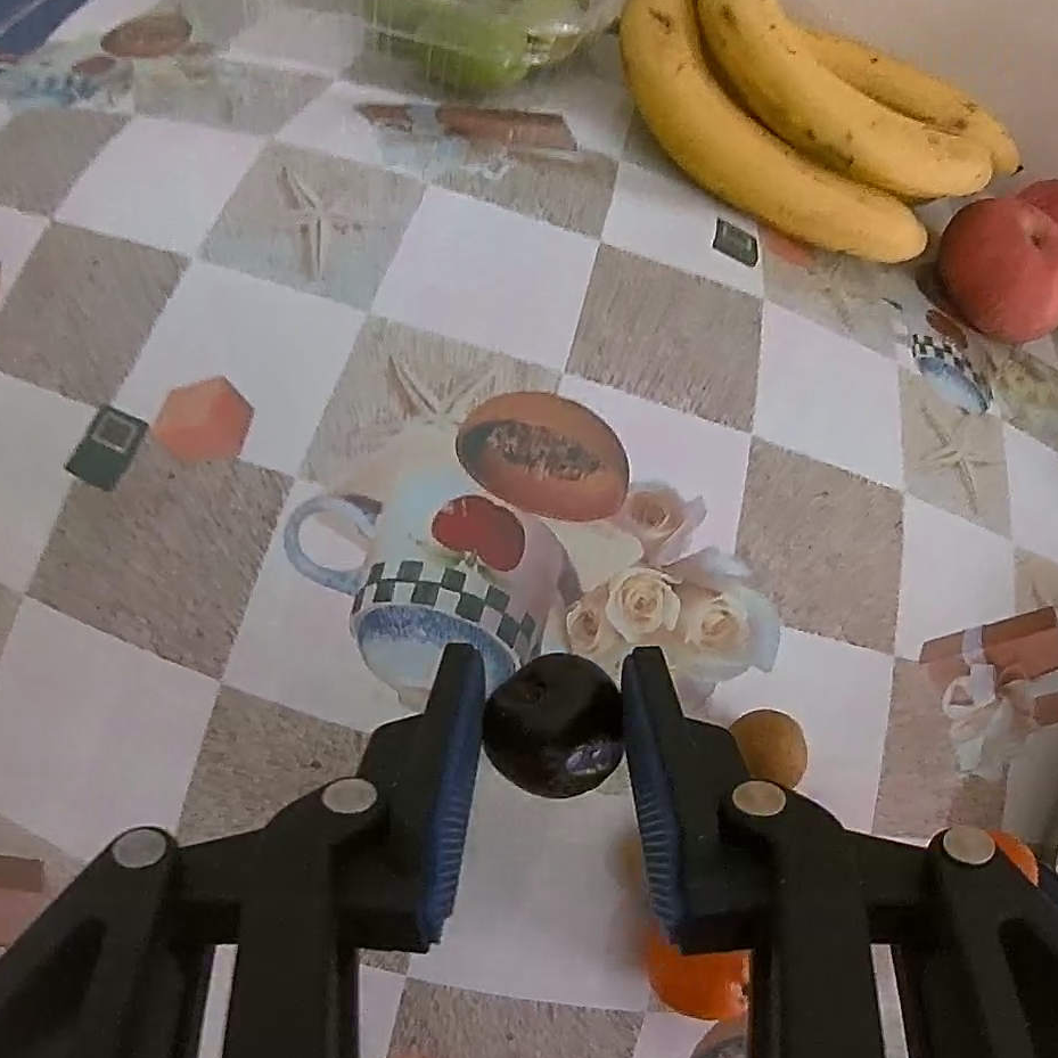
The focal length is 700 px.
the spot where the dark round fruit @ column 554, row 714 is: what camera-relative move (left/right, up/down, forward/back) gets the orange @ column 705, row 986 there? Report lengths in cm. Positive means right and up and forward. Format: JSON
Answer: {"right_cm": -3.7, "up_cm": 8.1, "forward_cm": -1.7}
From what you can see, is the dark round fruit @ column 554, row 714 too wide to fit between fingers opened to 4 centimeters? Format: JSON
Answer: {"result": false}
